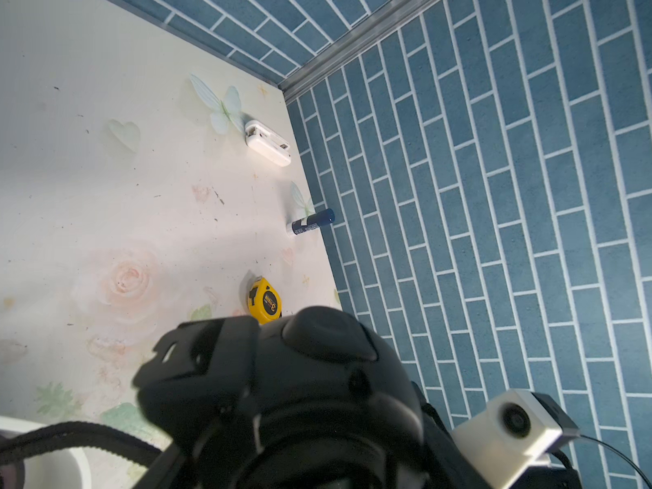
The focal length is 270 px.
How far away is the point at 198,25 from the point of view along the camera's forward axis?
1.410ft

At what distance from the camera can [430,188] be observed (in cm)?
57.8

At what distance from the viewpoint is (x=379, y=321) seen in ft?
2.227

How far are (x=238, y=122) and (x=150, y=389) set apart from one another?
487 millimetres

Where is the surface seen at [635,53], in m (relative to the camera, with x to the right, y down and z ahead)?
(0.438, -0.254, 0.443)

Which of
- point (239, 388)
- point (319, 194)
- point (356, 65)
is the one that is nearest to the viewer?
point (239, 388)

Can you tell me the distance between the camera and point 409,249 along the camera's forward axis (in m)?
0.617

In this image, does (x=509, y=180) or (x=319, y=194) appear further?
(x=319, y=194)

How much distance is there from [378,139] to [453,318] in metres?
0.390

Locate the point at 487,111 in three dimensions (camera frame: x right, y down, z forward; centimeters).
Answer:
(28.2, -21.7, 51.9)

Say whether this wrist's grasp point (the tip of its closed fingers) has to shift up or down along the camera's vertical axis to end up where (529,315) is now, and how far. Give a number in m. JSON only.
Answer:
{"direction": "down", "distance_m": 0.071}

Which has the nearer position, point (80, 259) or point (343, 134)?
point (80, 259)

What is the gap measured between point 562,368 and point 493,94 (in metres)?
0.482

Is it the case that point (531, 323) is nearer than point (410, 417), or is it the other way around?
point (410, 417)

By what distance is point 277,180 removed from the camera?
55.0cm

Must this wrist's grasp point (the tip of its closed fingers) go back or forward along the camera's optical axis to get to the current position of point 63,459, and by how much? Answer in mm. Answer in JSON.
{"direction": "forward", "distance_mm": 73}

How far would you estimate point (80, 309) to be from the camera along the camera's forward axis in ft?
0.748

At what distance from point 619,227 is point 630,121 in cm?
14.9

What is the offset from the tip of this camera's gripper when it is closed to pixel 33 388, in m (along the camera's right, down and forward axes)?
(-0.221, 0.048, 0.099)

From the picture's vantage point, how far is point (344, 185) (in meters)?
0.653

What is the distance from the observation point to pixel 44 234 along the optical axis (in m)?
0.219

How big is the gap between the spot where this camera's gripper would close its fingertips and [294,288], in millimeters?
431

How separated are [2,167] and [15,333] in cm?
12.5

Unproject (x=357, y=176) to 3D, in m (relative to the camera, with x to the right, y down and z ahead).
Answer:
(0.068, -0.141, 0.636)

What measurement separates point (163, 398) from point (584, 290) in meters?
0.651

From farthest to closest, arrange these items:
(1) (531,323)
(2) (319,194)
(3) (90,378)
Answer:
(2) (319,194) → (1) (531,323) → (3) (90,378)

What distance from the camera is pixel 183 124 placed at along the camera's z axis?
0.374 metres
